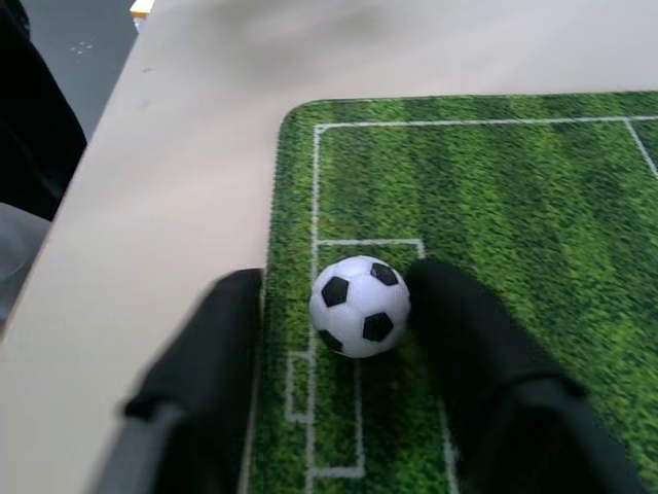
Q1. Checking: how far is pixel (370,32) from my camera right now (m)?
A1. 0.176 meters

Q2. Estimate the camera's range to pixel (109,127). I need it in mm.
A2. 147 millimeters

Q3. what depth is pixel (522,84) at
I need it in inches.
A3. 5.9 inches

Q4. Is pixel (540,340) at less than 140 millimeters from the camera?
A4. yes

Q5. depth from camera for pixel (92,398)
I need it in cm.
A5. 9.8 centimeters

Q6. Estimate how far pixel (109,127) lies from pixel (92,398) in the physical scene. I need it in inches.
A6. 3.8 inches

